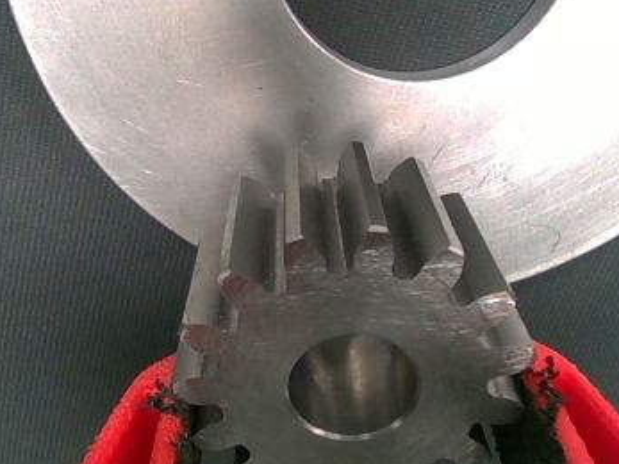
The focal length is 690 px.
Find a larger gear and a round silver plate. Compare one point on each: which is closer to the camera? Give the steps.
Larger gear: pixel (314, 270), depth: about 7.4 cm
Round silver plate: pixel (175, 59), depth: about 11.4 cm
Depths: 7.4 < 11.4
Closer: larger gear
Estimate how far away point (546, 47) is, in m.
0.11
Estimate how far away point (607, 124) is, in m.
0.12
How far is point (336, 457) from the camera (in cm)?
8.4
